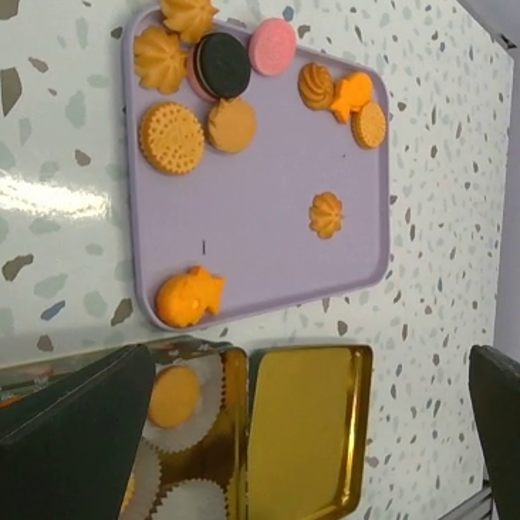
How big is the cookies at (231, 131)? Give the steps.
Actual size ≈ 3.8 cm
Opposite edges: (231, 100), (231, 152)
Size in pixels = 152 - 100 = 52 px
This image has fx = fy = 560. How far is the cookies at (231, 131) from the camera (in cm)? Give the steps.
Distance from the camera = focal length × actual size / size in pixels = 560 × 3.8 / 52 = 40.9 cm
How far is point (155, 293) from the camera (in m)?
0.378
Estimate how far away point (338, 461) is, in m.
0.569
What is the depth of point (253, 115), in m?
0.424
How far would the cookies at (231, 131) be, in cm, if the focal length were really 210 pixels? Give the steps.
Distance from the camera = focal length × actual size / size in pixels = 210 × 3.8 / 52 = 15.3 cm
